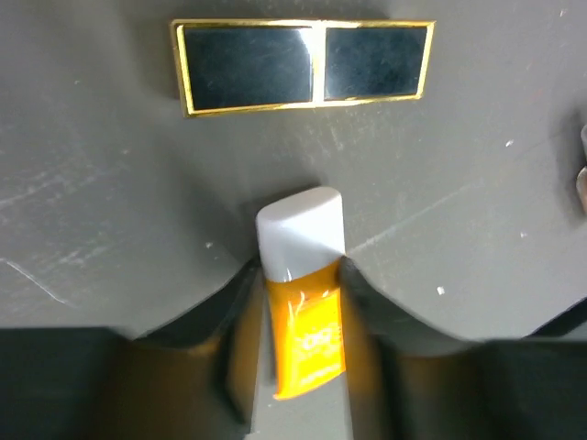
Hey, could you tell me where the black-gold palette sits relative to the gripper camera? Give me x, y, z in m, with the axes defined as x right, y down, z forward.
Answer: -0.015, -0.039, 0.088
